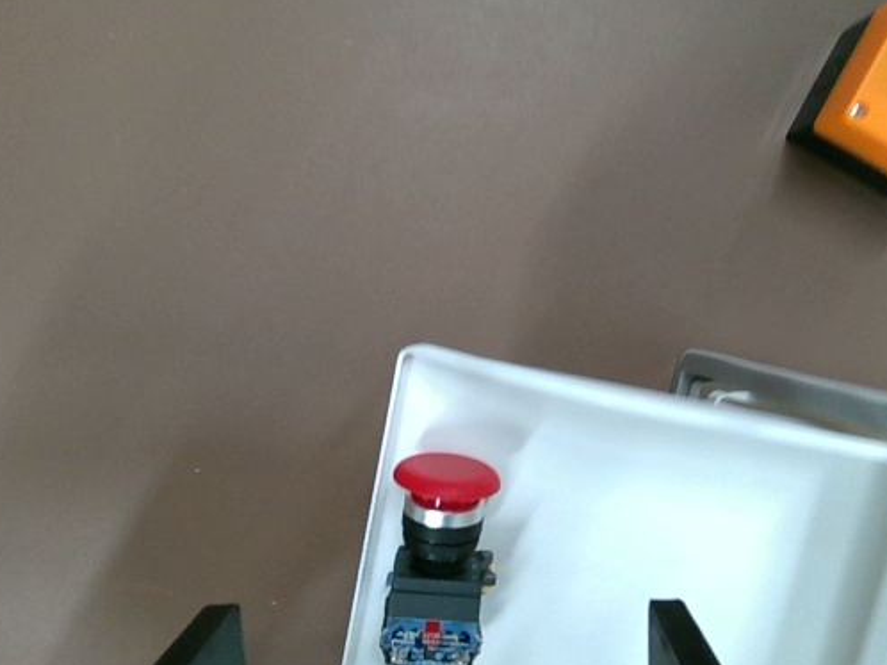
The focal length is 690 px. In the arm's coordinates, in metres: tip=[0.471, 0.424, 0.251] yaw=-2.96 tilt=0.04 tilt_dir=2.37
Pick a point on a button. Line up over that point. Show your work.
Button: at (440, 564)
Spot straight below the gripper: (452, 505)
Gap right in the picture ≈ -0.005 m
Gap up in the picture ≈ -0.025 m
Picture right, in the arm's axes = (cos(yaw), sin(yaw)) = (cos(-2.96), sin(-2.96)) = (-0.984, -0.181)
Picture up, in the arm's axes = (-sin(yaw), cos(yaw)) = (0.181, -0.984)
Move = gap right * picture right + gap up * picture up = -0.005 * (-0.984, -0.181) + (-0.025) * (0.181, -0.984) = (0.000, 0.026) m
New position = tip + move = (0.471, 0.424) + (0.000, 0.026) = (0.471, 0.450) m
Distance to move = sqrt(0.000^2 + 0.026^2) = 0.026 m
Lined up before moving (within 0.02 m)? 0.026 >= 0.02, so no
